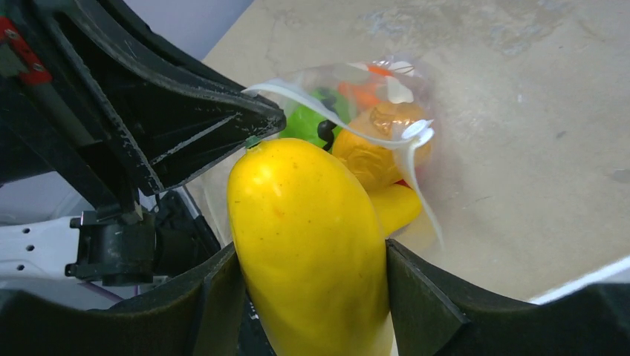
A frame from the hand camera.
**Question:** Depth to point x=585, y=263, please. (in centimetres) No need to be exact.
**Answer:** 28 cm

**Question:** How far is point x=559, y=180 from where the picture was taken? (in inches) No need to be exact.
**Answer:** 12 in

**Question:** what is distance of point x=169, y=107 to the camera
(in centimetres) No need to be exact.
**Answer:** 14 cm

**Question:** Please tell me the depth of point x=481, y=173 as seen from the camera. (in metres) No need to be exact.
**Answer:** 0.33 m

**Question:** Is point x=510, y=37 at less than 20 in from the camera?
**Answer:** Yes

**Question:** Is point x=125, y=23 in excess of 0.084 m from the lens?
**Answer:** Yes

